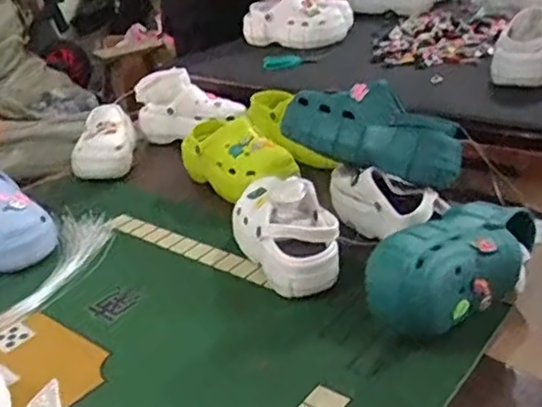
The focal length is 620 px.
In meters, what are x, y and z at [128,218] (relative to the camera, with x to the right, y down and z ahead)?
(-0.241, 0.026, 1.048)

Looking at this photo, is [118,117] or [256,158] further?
[118,117]

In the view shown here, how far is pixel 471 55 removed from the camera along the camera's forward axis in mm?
1413

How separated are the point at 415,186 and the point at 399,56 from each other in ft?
2.048

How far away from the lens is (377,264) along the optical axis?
0.644m

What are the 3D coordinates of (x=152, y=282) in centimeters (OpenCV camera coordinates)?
(-16.4, 10.9, 85.7)

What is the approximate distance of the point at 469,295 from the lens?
662 millimetres

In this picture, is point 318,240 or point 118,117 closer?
point 318,240

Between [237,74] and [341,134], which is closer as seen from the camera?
[341,134]

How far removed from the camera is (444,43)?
1.463m

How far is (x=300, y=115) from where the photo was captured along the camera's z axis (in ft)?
3.001

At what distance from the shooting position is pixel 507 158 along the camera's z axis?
1.087 m

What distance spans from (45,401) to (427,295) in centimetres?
38.8

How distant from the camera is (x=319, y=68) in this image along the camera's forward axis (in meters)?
1.548

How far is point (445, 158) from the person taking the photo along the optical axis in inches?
33.03

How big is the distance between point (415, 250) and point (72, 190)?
2.522 feet

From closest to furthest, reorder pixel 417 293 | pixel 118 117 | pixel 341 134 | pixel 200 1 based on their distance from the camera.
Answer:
1. pixel 417 293
2. pixel 341 134
3. pixel 118 117
4. pixel 200 1

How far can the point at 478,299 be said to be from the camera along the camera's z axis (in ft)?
2.195

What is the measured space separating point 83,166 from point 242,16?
724 millimetres

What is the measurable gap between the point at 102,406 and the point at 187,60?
1.287 meters

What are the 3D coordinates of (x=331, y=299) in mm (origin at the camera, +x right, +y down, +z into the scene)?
(79, 124, 798)

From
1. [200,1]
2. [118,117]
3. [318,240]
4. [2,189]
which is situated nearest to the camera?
[318,240]

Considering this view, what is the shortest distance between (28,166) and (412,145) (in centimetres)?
143.9
